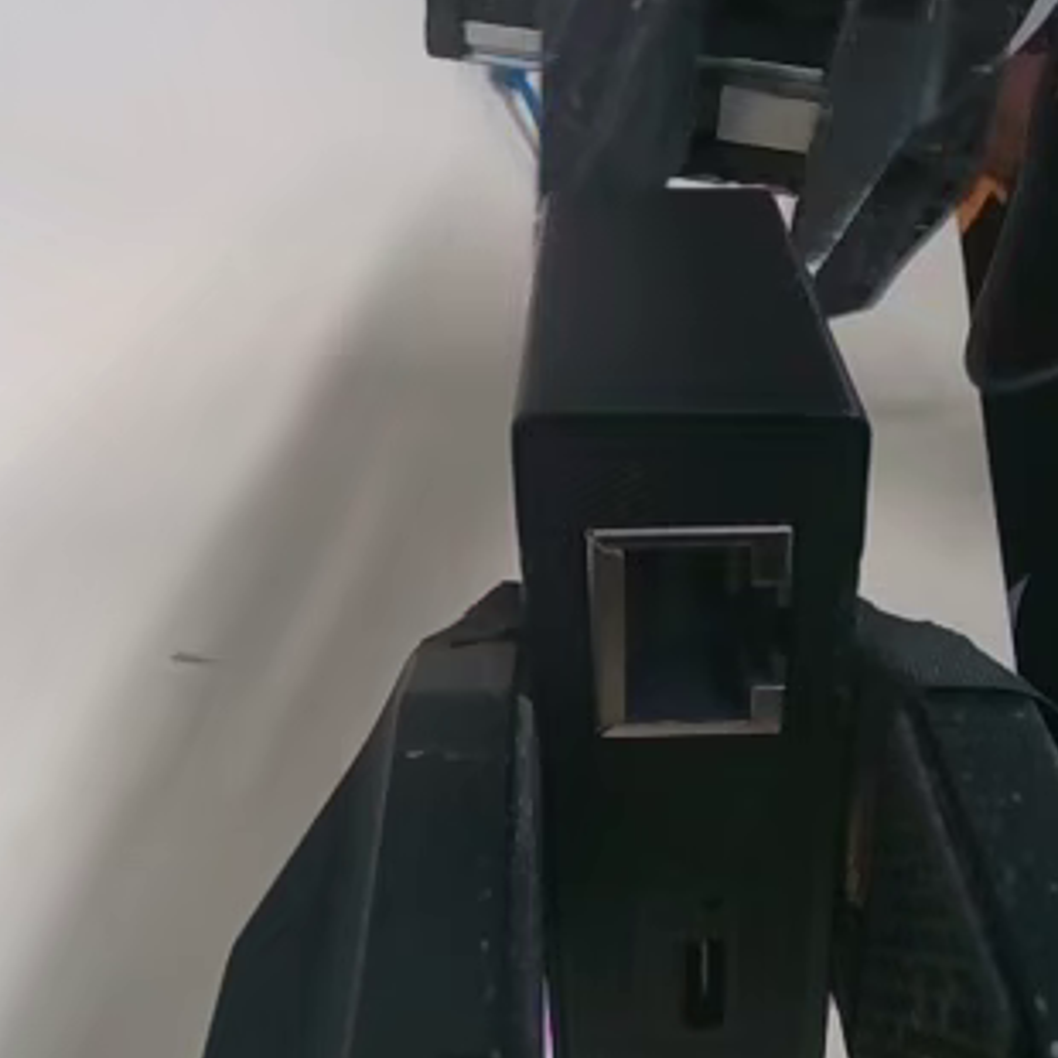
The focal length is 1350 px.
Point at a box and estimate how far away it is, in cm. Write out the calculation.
Location: (680, 523)
Endpoints: (520, 658), (848, 658)
Span in pixels = 848 - 520 = 328 px
True span: about 1.9 cm
Distance from the camera = focal length * true span / span in pixels = 1350 * 1.9 / 328 = 7.8 cm
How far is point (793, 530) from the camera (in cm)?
7.6
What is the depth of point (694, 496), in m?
0.08
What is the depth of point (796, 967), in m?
0.09
